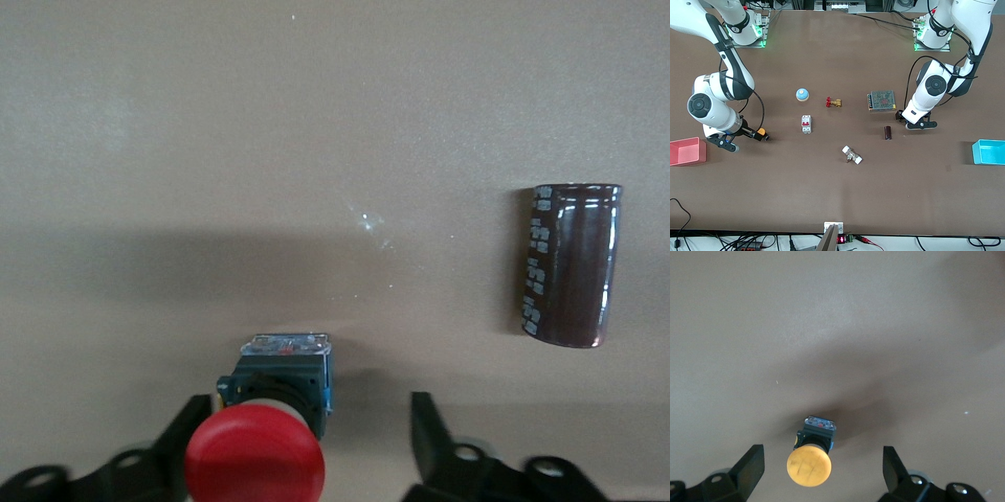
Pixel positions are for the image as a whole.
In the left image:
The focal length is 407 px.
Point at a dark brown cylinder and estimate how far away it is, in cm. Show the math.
Position in the image: (569, 263)
Edge pixels: (561, 345), (579, 183)
Apparent size = sqrt((579 - 561)**2 + (345 - 183)**2) = 163 px
Actual size ~ 6.2 cm
Distance from the camera = focal length * actual size / apparent size = 407 * 6.2 / 163 = 15.5 cm
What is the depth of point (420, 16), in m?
0.161
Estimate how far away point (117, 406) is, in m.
0.186
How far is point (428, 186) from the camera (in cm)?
17.0
